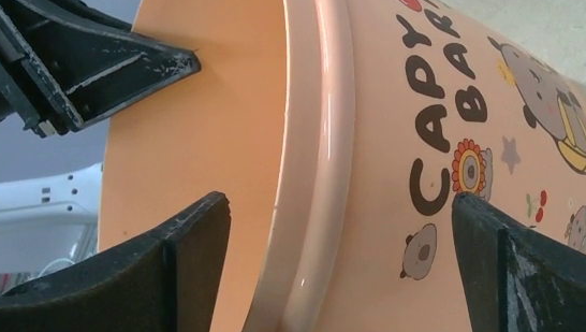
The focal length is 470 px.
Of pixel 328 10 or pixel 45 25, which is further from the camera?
pixel 45 25

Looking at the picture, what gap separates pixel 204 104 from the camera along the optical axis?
32.9 cm

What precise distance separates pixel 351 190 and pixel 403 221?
2.5 cm

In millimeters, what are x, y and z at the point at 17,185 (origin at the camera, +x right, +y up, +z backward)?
(-289, -20, -526)

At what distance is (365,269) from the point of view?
13.7 centimetres

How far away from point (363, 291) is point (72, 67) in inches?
9.19

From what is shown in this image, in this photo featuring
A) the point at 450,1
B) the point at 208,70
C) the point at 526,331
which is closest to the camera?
the point at 526,331

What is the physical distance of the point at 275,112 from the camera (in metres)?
0.34

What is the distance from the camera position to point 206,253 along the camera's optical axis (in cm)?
12.7

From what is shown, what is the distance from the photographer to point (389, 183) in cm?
13.6

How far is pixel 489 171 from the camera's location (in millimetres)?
168

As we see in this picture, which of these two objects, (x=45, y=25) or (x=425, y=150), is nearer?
(x=425, y=150)

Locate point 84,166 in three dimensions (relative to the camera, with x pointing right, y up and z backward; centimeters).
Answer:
(-35.5, 0.1, -84.2)

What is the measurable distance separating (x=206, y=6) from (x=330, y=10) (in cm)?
18.1

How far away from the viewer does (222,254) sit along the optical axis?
14.4 centimetres

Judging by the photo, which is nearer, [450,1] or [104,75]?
[104,75]

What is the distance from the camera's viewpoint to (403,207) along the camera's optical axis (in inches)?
5.55

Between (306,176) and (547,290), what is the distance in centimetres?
6.5

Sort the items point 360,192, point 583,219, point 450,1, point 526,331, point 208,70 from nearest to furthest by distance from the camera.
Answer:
point 526,331, point 360,192, point 583,219, point 208,70, point 450,1

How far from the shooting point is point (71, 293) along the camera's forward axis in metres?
0.07

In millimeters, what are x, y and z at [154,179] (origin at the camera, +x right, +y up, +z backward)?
(-93, -9, -328)

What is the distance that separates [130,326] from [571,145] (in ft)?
0.69

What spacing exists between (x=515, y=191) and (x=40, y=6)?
264 mm
